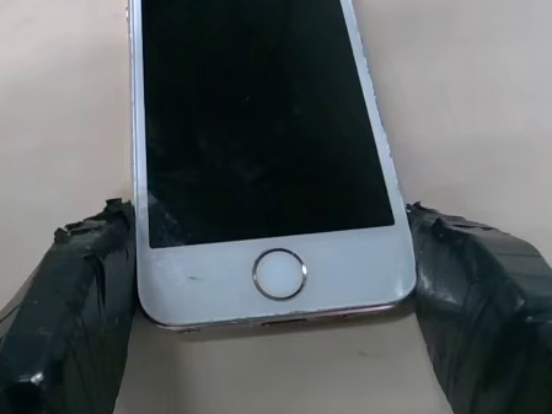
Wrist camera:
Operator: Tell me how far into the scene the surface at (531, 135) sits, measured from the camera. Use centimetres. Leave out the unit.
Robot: 11.4
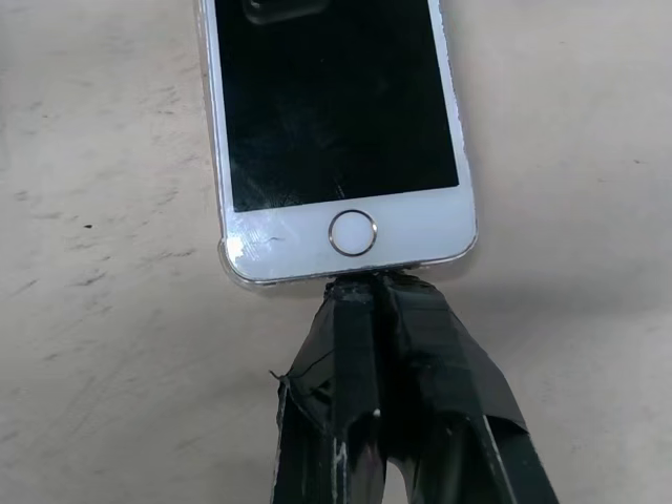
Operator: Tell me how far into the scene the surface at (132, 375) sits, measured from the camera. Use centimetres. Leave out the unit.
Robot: 10.2
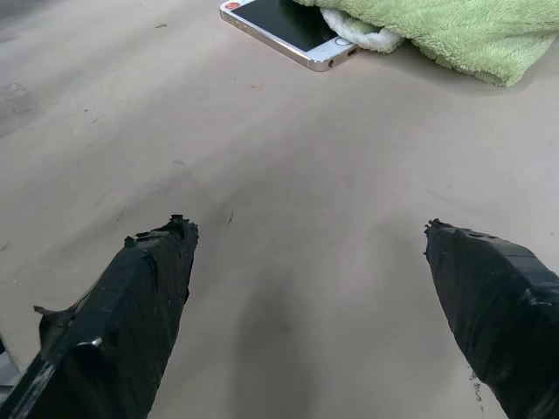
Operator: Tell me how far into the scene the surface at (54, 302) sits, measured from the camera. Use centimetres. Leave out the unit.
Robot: 13.5
